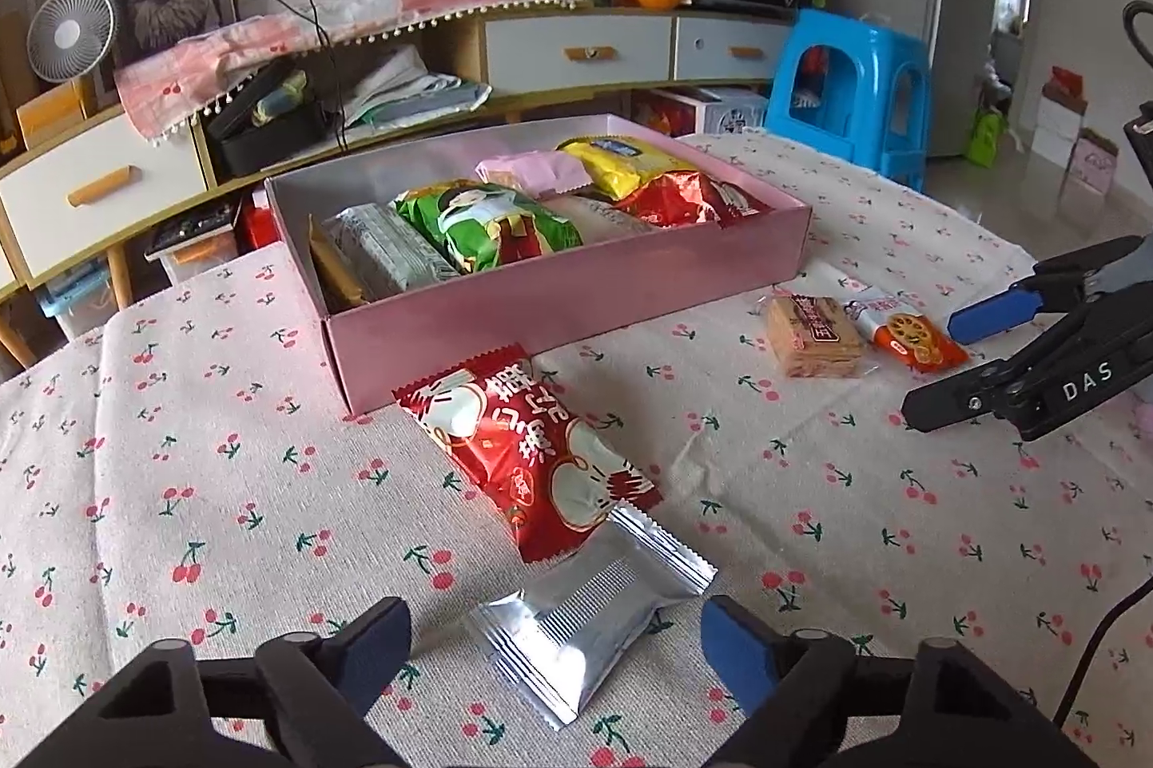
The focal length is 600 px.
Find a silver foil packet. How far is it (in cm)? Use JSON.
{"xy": [558, 632], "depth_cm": 15.0}
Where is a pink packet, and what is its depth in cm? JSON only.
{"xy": [540, 175], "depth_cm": 29.6}
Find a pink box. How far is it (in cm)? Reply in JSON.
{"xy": [540, 305], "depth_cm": 22.9}
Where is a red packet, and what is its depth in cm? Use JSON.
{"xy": [544, 467], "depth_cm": 17.6}
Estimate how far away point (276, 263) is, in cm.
31.3
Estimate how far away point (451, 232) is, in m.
0.247
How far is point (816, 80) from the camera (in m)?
1.285
